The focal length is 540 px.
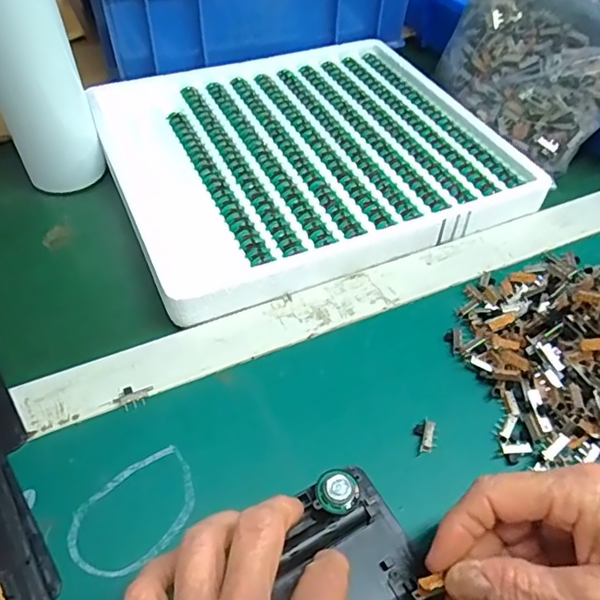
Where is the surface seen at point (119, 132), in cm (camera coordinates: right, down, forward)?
(-15.5, -14.4, 46.5)

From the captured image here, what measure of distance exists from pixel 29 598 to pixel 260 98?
0.439 metres

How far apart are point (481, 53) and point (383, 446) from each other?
1.273 feet

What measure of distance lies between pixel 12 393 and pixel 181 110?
29.8cm

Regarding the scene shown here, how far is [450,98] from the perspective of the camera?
1.697 feet

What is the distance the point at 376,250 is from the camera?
40.2 cm

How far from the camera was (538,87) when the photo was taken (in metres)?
0.457

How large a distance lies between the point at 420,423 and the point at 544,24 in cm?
37.4

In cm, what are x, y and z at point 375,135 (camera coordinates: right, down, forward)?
(6.8, -14.7, 48.3)

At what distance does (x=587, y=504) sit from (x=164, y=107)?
45.6 cm

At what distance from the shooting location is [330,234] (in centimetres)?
39.7

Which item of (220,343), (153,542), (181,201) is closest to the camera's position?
(153,542)

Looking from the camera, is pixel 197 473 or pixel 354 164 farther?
pixel 354 164

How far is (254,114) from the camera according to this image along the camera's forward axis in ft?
1.642

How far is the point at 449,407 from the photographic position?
32.6cm

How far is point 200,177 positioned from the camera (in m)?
0.434

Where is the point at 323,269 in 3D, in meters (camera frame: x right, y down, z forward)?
(0.017, -0.022, 0.383)

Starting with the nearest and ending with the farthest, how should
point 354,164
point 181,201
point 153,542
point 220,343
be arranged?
point 153,542
point 220,343
point 181,201
point 354,164

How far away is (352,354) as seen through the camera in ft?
1.136

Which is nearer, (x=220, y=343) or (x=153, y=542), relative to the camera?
(x=153, y=542)

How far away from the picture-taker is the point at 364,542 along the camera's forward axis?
0.270 meters

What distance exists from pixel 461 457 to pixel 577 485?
0.089 metres
